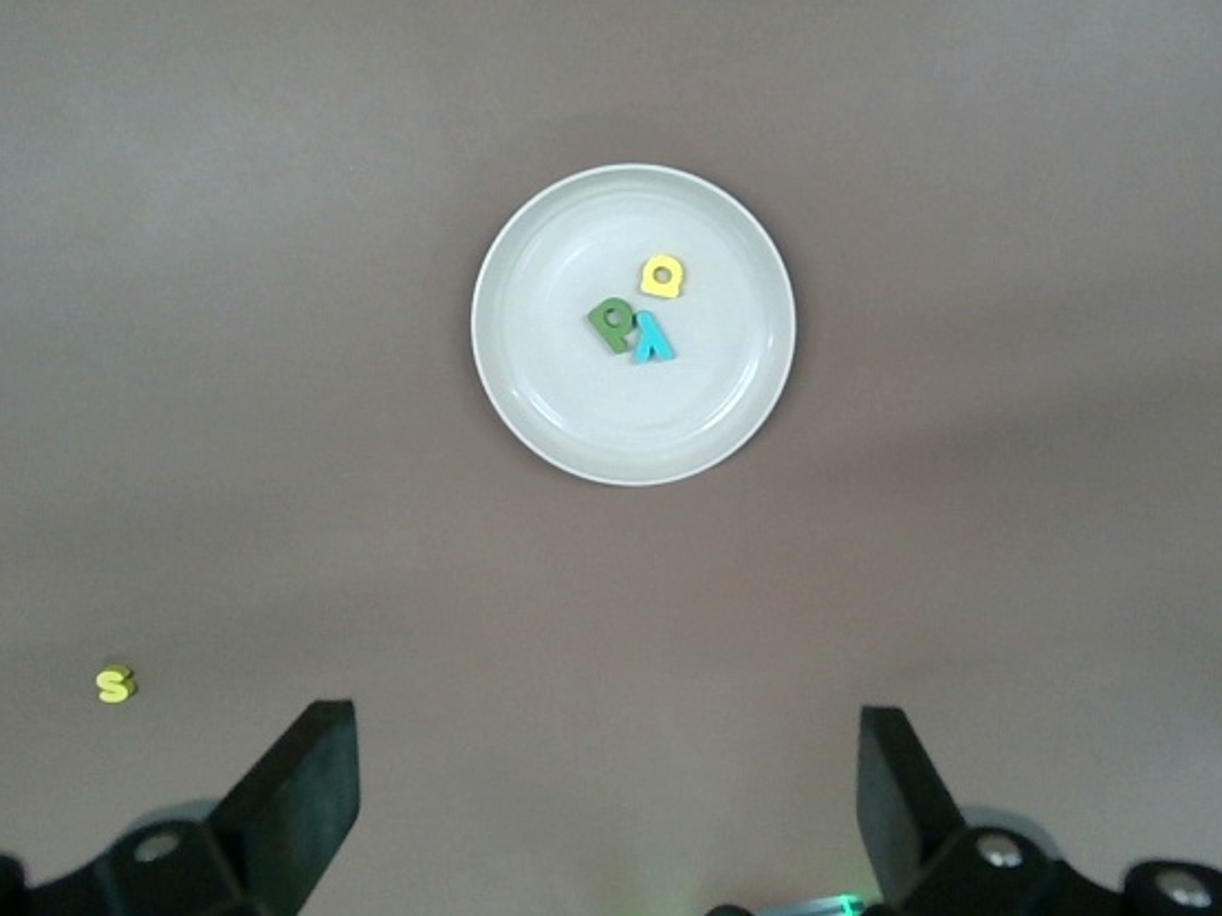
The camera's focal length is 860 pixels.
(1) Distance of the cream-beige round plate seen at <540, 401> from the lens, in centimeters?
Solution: 54.7 centimeters
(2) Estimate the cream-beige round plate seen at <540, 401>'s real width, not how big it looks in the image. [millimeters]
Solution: 200 millimeters
